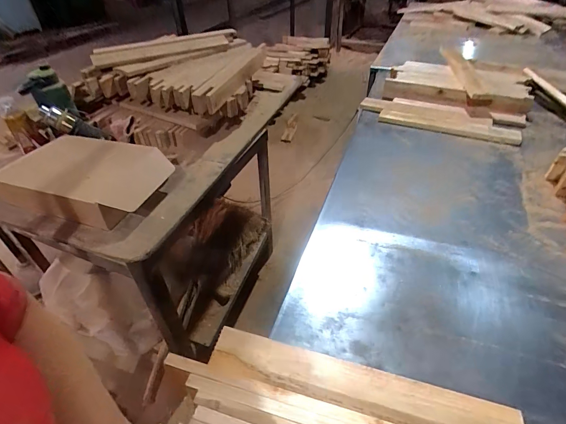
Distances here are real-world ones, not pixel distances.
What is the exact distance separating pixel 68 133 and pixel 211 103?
0.49 meters

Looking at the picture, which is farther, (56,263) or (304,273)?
(56,263)

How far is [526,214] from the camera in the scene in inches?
35.70

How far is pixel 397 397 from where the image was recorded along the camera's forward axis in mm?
536

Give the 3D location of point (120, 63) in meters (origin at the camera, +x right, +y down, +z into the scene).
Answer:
(-0.605, -0.553, 1.237)

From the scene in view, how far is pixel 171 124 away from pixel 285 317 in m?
0.85

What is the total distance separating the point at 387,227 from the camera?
879 mm

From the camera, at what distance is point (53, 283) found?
1.05 m

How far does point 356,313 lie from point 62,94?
3.896ft

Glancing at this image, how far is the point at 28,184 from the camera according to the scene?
33.82 inches

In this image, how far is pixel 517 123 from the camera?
122.9 cm

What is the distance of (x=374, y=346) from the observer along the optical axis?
623mm

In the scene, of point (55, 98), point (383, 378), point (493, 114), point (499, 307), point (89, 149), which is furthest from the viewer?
point (493, 114)

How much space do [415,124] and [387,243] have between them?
0.67 meters

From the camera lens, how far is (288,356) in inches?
23.24

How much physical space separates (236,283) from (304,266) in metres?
0.71

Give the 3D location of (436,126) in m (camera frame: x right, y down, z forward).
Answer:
(0.571, -0.316, 1.270)

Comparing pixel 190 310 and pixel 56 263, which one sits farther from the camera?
pixel 190 310

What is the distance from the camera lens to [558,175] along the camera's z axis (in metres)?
0.98

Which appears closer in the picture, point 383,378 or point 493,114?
point 383,378

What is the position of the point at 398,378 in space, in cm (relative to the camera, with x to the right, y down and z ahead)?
(19.4, 27.9, 56.3)

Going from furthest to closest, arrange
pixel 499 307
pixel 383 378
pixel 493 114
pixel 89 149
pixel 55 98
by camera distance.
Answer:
pixel 493 114
pixel 55 98
pixel 89 149
pixel 499 307
pixel 383 378

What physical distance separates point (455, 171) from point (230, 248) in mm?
916
